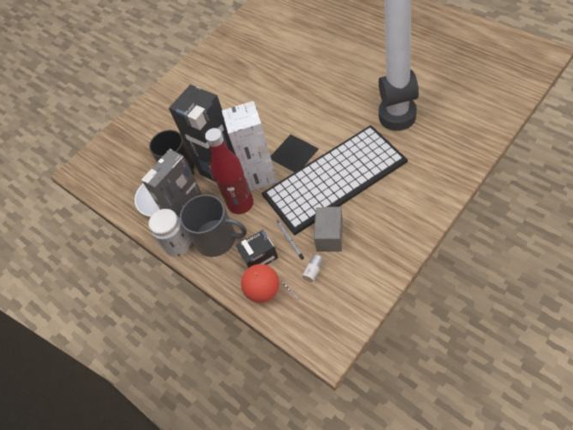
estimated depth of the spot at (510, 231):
205 centimetres
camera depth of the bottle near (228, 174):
107 centimetres
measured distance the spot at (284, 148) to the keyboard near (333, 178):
16 centimetres
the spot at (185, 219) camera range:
111 centimetres
